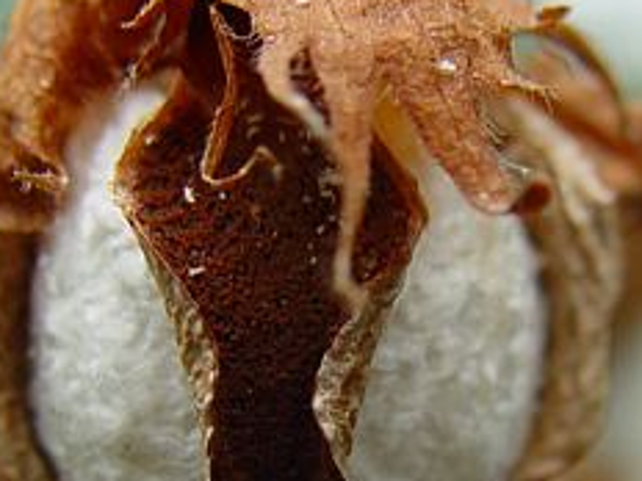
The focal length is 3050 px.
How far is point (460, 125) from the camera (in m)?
0.169
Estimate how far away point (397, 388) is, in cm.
17.5
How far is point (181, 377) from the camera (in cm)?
17.3
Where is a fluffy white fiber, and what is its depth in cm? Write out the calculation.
Location: (402, 418)
Edge pixels: (31, 369), (529, 413)
Size in pixels = √((529 - 31)² + (413 - 369)²) = 500 px
Actual size ≈ 2.9 cm
Depth = focal length · actual size / size in pixels = 3050 · 2.9 / 500 = 17.7 cm
